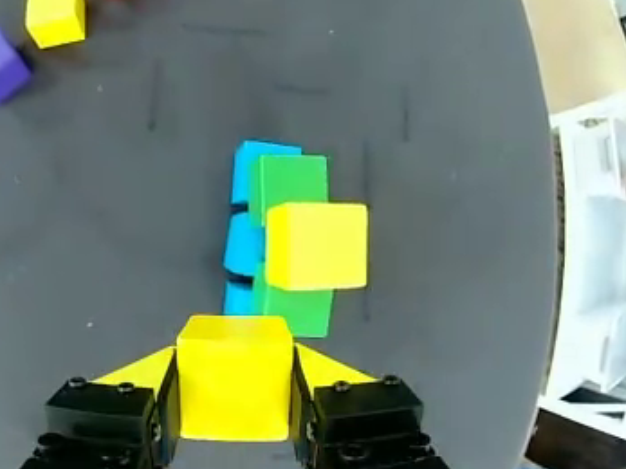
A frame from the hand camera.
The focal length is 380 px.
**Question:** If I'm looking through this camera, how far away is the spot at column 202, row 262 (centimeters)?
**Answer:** 20.0 centimeters.

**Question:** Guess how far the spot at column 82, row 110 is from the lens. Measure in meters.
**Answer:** 0.176 meters.

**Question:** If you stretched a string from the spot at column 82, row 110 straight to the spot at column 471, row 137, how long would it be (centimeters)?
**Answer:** 26.4 centimeters.

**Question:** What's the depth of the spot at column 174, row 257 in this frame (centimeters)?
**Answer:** 19.5 centimeters.

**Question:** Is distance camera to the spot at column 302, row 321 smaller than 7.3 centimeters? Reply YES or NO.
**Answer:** NO.

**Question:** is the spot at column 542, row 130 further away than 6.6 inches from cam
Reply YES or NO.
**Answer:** YES.

